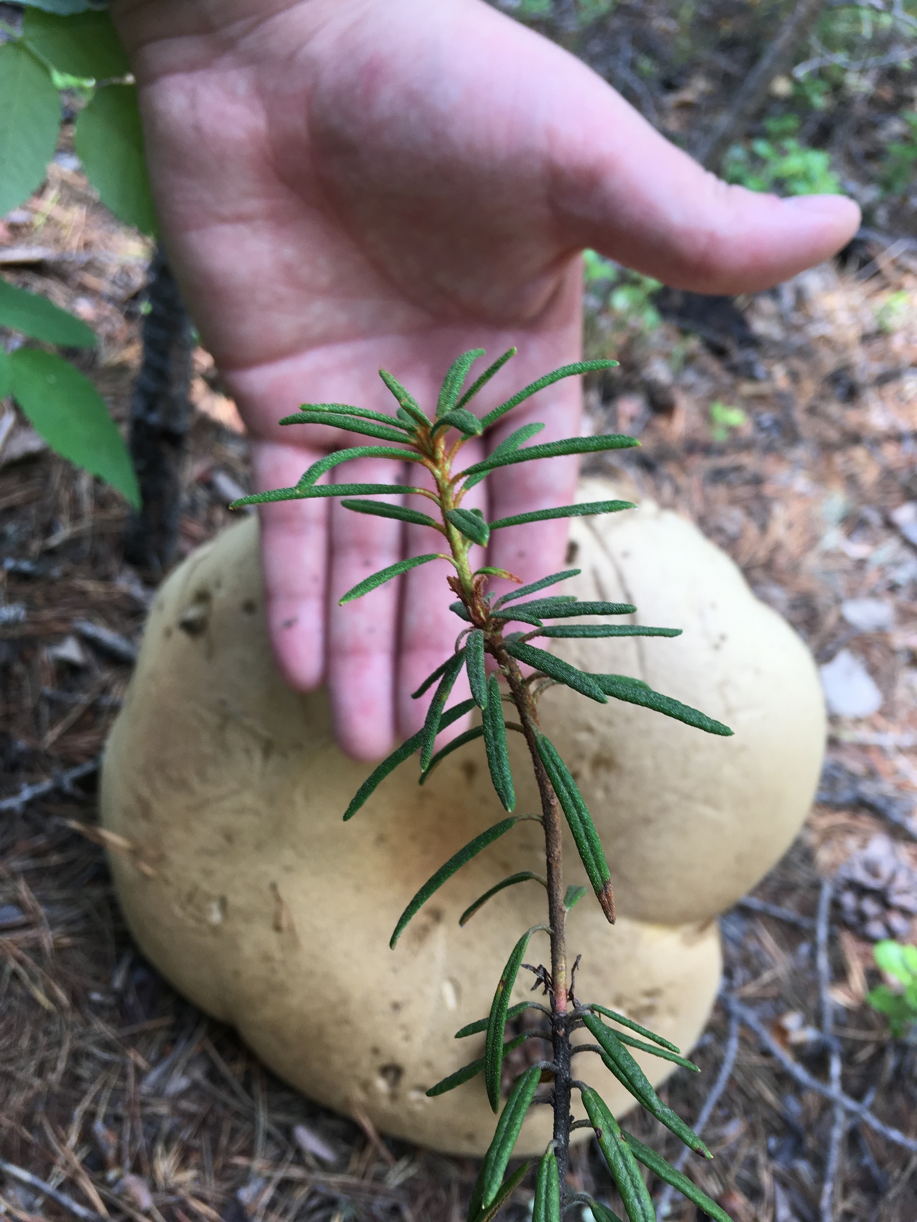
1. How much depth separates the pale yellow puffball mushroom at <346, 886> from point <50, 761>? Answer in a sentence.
It's 0.073 meters farther away.
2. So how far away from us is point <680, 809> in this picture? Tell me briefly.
0.381 meters from the camera.
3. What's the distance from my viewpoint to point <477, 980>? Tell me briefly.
About 0.385 meters from the camera.
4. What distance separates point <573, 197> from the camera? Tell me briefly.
0.347 meters or so.
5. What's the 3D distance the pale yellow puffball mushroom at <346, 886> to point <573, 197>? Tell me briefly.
Somewhere around 0.243 meters.
